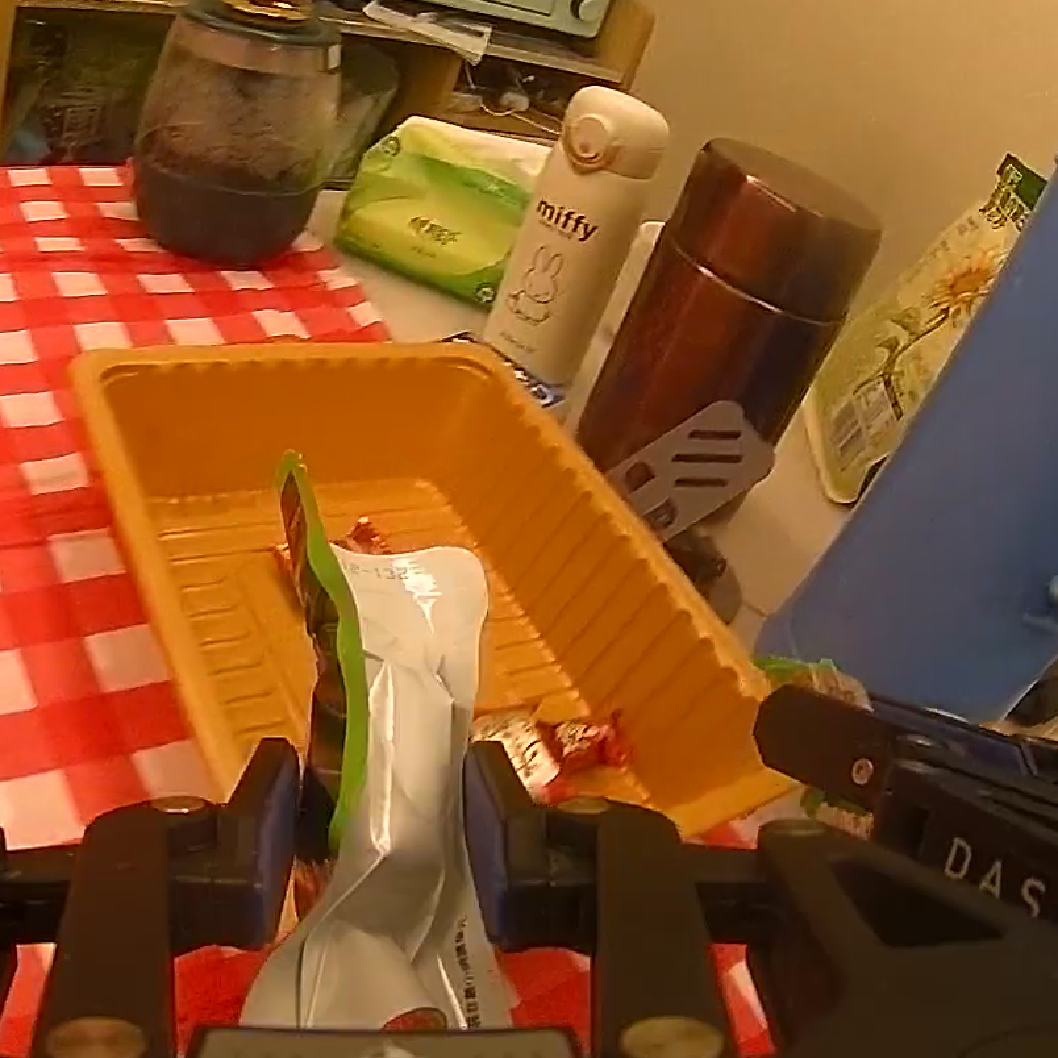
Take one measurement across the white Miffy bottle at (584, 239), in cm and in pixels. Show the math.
True span ≈ 6.4 cm
Edge pixels: (524, 216), (625, 256)
Span in the image = √((625 - 524)² + (256 - 216)²) = 109 px
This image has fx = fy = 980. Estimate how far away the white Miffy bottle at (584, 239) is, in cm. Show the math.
Distance from the camera = focal length × true span / span in the image = 980 × 6.4 / 109 = 57.5 cm
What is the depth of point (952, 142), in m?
0.908
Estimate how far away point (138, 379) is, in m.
0.401
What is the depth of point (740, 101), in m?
1.169
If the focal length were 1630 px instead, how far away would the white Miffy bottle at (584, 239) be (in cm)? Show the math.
Distance from the camera = focal length × true span / span in the image = 1630 × 6.4 / 109 = 95.7 cm
